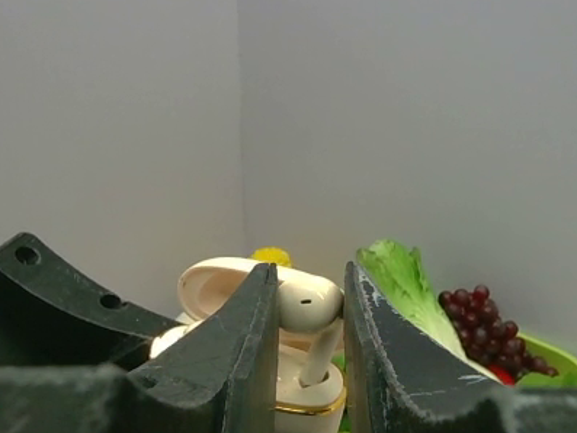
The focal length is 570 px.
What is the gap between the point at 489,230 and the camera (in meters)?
0.722

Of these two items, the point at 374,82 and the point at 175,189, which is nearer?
the point at 374,82

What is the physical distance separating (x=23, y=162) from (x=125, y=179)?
14.7cm

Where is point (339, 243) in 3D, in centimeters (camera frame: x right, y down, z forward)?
(8.1, 4.2, 89.9)

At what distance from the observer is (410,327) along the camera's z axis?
99mm

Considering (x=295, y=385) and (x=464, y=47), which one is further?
(x=464, y=47)

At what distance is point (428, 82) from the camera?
2.349 feet

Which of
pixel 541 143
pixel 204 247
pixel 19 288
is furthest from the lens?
pixel 204 247

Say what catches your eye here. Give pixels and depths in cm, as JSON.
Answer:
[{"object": "case", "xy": [313, 390], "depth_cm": 15.6}, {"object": "earbud", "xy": [313, 305], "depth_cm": 14.4}]

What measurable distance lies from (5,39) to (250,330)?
66.7 centimetres

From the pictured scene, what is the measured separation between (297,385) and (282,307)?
0.026 m

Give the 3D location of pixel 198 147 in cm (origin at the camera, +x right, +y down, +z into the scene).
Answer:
(-14.0, -10.8, 90.4)

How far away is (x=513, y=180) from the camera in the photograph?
0.680 meters

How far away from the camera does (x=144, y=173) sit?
2.759 ft

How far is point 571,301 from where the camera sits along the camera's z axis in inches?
26.68

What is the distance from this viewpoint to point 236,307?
0.111 meters

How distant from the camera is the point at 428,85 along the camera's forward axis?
71.7cm

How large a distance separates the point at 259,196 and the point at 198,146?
14.7 cm
